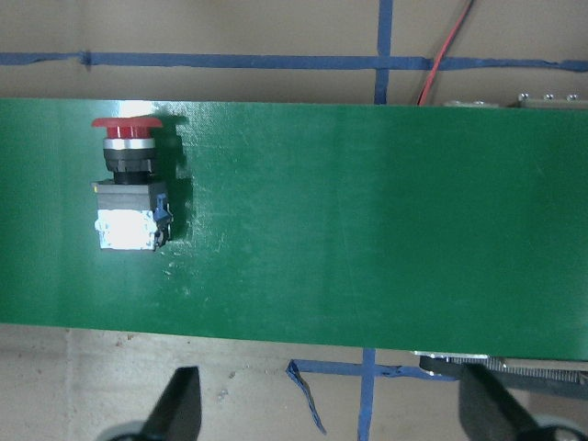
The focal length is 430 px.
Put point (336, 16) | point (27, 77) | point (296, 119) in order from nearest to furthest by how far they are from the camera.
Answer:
point (296, 119)
point (336, 16)
point (27, 77)

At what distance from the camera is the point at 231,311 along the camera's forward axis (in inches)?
10.83

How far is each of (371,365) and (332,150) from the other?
18.3 centimetres

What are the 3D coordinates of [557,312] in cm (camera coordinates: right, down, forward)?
(15.9, 5.6, 25.9)

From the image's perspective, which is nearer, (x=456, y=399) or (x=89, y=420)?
(x=456, y=399)

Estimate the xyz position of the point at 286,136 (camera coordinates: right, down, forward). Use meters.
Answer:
(-0.006, -0.052, 0.263)

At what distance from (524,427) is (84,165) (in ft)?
0.895

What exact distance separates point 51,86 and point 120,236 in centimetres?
17.6

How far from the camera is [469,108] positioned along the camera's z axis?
252mm

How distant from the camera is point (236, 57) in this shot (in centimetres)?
33.2

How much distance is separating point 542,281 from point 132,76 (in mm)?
328

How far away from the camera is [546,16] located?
31.2 centimetres

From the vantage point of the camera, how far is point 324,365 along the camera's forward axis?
34.7cm

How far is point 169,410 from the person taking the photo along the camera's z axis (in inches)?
4.57

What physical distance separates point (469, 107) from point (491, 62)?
0.091 m

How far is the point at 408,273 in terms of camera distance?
0.265 m

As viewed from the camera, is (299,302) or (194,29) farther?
(194,29)

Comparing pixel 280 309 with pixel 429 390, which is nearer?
pixel 280 309

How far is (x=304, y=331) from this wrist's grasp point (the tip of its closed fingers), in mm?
112

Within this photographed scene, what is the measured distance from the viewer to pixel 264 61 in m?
0.331

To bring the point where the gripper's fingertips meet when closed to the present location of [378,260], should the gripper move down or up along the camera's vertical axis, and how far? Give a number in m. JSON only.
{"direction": "up", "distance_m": 0.033}

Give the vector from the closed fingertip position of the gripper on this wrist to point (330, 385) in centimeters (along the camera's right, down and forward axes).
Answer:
(1.6, 7.7, 18.8)

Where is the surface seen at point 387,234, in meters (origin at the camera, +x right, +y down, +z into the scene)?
(0.056, 0.009, 0.264)

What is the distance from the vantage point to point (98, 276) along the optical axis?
0.282 meters

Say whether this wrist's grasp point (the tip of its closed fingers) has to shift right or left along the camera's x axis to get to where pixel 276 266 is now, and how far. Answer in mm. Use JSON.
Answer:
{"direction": "left", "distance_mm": 24}

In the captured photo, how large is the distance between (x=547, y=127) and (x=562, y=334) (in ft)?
0.413

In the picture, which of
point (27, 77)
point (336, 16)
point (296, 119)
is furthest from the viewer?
point (27, 77)
